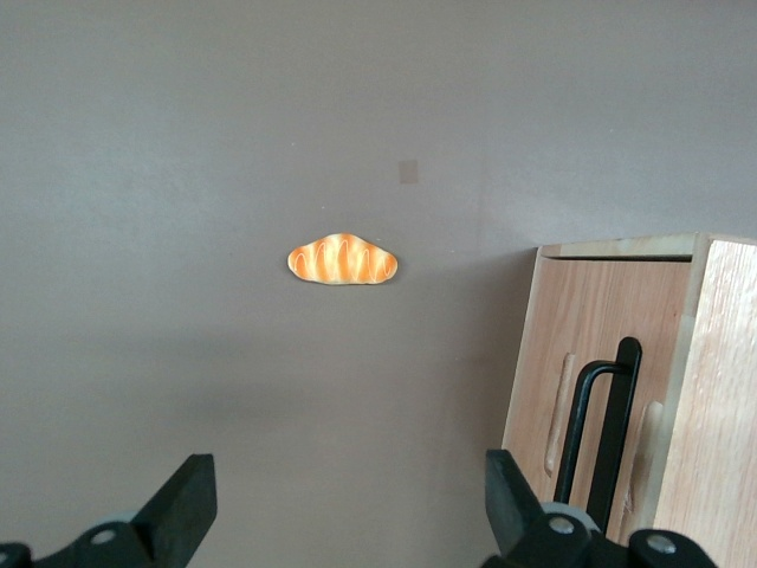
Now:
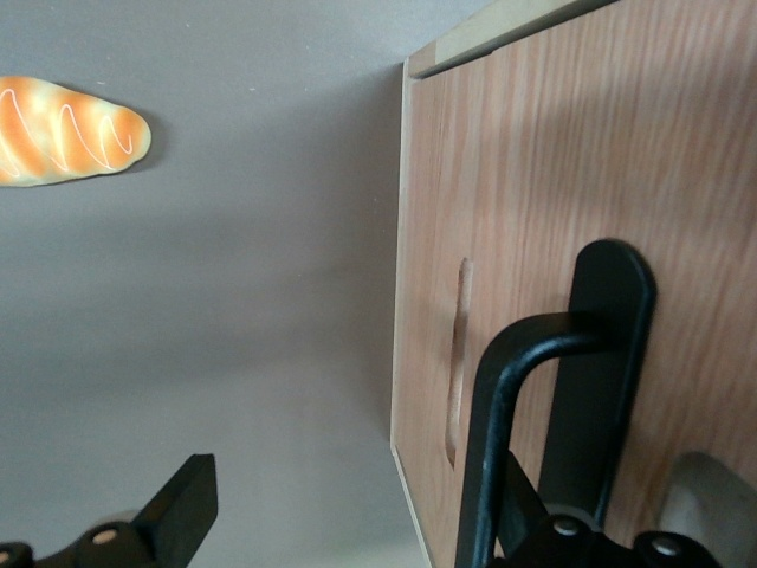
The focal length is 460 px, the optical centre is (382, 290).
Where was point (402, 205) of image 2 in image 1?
[527, 326]
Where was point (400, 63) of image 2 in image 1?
[536, 247]
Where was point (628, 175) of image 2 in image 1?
[636, 315]
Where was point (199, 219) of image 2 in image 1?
[407, 315]
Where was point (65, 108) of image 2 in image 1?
[366, 251]
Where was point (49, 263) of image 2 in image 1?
[323, 325]
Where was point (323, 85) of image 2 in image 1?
[491, 254]
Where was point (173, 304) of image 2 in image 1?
[380, 362]
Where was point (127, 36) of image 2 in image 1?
[397, 219]
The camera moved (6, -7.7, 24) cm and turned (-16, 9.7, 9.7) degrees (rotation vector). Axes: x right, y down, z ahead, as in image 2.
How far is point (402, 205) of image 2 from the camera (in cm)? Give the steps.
In image 1: (527, 326)
Lens distortion: small
Corrected for the turn = (527, 326) rotated by (16, -9.7, -9.7) degrees = (440, 179)
Shift in x = 440 − 402 = 38 px
Pixels from centre = 440 − 382 = 58 px
Depth = (focal length × move right − pixels from centre × move ahead) ÷ shift = (460 × 6 − 58 × 24) ÷ 38 = (2760 − 1392) ÷ 38 = 1368 ÷ 38 = 36.0 cm
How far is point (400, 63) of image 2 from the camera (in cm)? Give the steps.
In image 1: (536, 247)
Lens distortion: small
Corrected for the turn = (536, 247) rotated by (16, -9.7, -9.7) degrees = (441, 95)
Shift in x = 441 − 400 = 41 px
Pixels from centre = 441 − 382 = 59 px
Depth = (focal length × move right − pixels from centre × move ahead) ÷ shift = (460 × 6 − 59 × 24) ÷ 41 = (2760 − 1416) ÷ 41 = 1344 ÷ 41 = 32.8 cm
